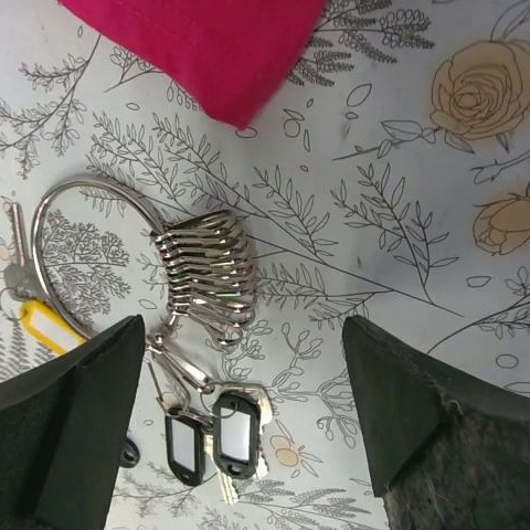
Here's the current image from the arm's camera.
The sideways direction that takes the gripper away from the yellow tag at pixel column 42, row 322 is right.
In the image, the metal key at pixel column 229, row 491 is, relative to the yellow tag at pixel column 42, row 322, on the right.
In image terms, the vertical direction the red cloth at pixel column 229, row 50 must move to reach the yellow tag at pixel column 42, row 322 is down.
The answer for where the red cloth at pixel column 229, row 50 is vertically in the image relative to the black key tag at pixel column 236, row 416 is up.
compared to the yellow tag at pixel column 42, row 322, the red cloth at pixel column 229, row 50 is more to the right in this shot.
